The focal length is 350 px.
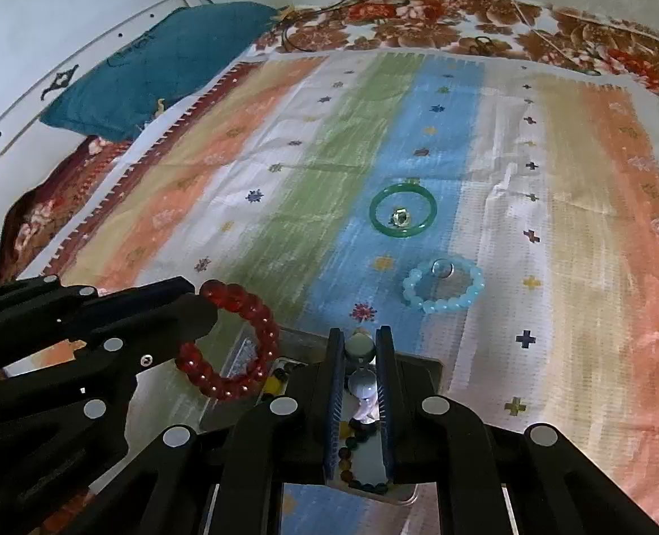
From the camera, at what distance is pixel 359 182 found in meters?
0.410

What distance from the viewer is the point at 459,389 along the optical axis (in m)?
0.244

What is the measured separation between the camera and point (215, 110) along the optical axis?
631 millimetres

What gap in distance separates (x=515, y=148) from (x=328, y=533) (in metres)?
0.460

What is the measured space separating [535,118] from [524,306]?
326 millimetres

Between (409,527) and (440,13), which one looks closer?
(409,527)

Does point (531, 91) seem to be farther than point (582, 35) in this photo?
No

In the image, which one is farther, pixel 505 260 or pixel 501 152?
pixel 501 152

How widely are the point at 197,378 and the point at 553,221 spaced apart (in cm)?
34.8

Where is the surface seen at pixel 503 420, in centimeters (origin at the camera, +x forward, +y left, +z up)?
(21.2, -12.4, -11.4)

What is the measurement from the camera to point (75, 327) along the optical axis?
0.104 metres

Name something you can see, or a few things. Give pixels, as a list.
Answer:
- red bead bracelet (231,341)
- tray (423,369)

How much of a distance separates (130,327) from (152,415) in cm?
22.5

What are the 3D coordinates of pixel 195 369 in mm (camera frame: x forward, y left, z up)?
(141, 60, -45)

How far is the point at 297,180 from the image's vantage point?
43.5cm

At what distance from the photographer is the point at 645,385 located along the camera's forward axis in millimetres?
190

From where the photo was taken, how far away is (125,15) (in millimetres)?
756

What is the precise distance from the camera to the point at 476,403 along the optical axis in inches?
9.09
